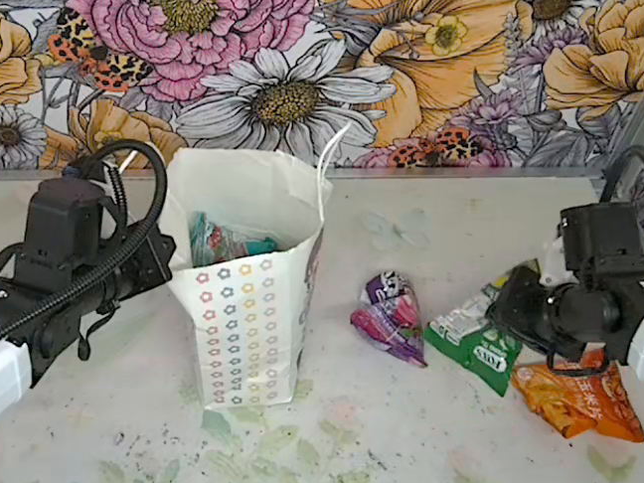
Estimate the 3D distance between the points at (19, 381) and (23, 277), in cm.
10.2
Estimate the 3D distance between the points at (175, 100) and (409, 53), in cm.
35.8
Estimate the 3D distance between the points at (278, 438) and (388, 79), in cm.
55.6
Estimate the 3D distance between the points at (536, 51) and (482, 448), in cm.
57.4
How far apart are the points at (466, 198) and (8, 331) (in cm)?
86.7
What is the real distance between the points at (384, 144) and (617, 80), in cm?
35.9
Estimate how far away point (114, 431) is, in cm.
95.5
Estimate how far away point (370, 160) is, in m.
1.273
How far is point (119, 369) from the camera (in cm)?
101.3
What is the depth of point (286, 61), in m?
1.113
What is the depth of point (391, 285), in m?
1.034
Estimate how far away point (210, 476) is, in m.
0.916
